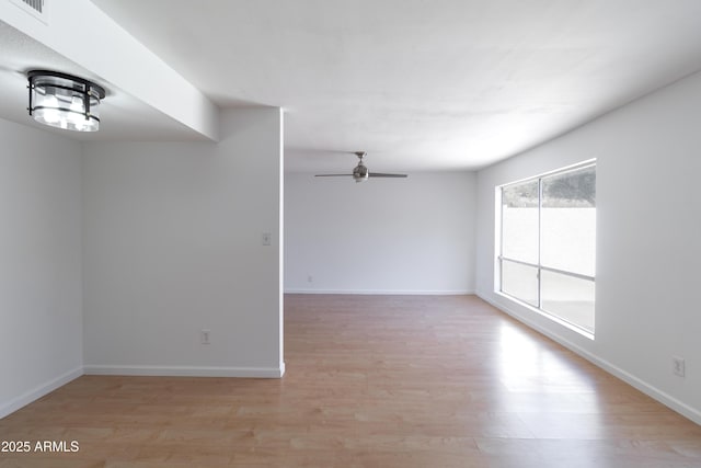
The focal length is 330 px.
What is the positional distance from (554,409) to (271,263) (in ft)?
8.62

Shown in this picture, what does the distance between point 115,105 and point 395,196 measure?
5259 millimetres

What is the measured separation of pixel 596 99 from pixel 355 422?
10.7 feet

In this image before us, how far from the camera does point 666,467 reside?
1.92 m

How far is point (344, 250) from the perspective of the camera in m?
6.81

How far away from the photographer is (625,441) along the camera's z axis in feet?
7.08

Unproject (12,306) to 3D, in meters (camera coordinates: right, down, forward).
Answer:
(-2.54, 0.54, 2.46)

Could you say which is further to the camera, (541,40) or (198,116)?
(198,116)

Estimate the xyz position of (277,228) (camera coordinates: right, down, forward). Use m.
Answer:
(-0.68, -0.05, 3.06)

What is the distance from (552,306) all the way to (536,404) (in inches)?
91.3

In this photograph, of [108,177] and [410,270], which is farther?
[410,270]

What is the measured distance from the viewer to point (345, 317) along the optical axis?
5.12 meters

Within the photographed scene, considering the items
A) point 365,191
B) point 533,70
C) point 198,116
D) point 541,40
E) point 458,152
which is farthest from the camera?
point 365,191

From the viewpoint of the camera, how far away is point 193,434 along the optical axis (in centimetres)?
222

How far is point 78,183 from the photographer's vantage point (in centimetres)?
301

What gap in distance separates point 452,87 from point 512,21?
827 millimetres

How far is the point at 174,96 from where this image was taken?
7.62 ft

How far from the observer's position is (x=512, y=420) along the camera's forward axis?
2.40m

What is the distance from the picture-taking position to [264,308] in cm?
306

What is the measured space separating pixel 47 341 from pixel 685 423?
495cm

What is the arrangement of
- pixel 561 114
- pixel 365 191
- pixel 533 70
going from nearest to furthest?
pixel 533 70 < pixel 561 114 < pixel 365 191

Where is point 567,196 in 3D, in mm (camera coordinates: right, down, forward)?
(2736, -469, 4113)

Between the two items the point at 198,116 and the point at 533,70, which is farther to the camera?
the point at 198,116
